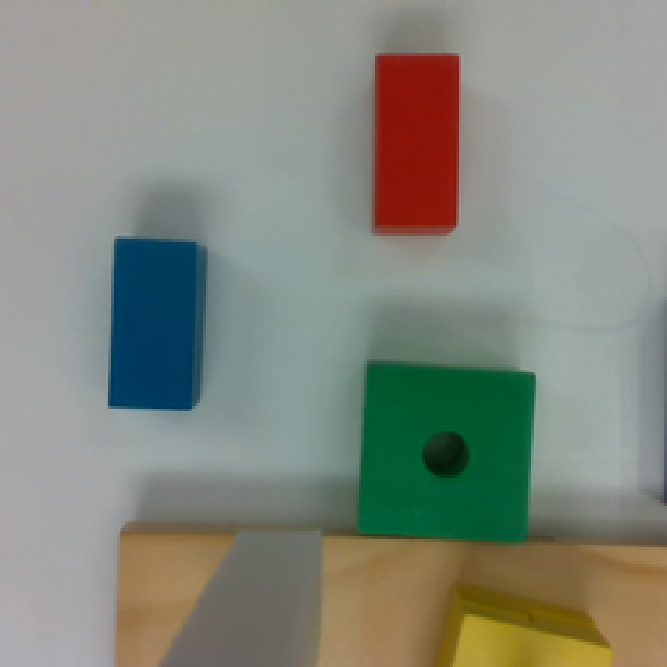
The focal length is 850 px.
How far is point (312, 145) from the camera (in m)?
0.315
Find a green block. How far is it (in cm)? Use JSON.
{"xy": [446, 457], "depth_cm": 30.3}
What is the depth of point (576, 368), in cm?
31.8
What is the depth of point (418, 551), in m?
0.305
